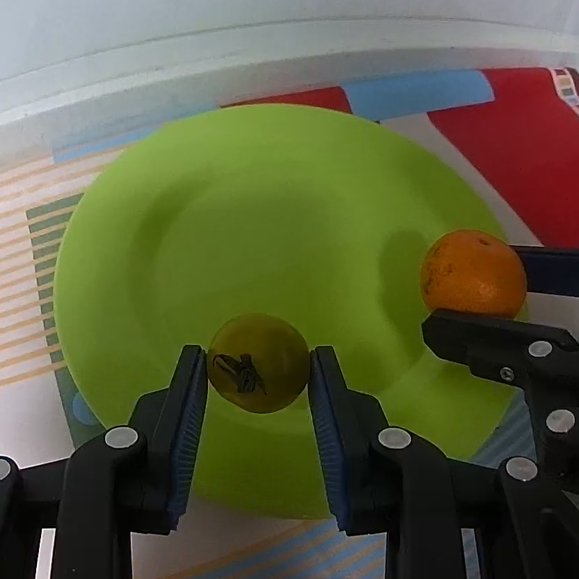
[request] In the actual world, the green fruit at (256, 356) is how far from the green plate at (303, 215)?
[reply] 4.7 in.
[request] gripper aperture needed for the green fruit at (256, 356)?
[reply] 1.1 in.
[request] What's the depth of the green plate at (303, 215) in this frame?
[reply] 8.4 in.
